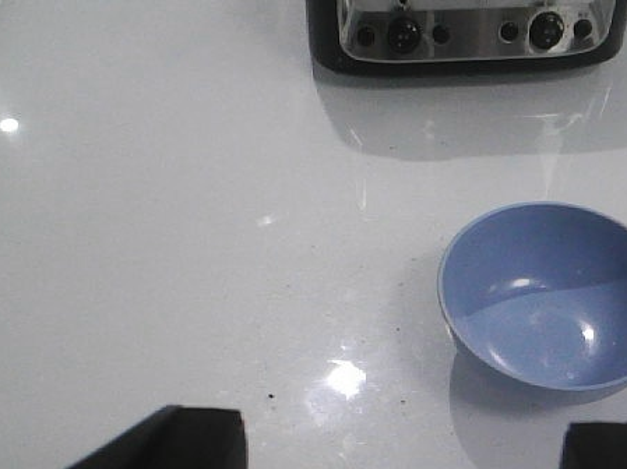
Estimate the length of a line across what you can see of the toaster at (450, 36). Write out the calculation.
Physical span ≈ 25.6 cm
Opposite edges: (310, 36), (622, 36)
Apparent span = 622 - 310 = 312 px
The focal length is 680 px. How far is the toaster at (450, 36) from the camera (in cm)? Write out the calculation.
Depth = focal length * physical span / apparent span = 680 * 25.6 / 312 = 55.8 cm
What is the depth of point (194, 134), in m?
0.551
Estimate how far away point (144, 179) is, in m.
0.519
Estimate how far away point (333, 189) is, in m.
0.514
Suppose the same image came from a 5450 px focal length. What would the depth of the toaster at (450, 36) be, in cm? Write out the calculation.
Depth = focal length * physical span / apparent span = 5450 * 25.6 / 312 = 447.2 cm
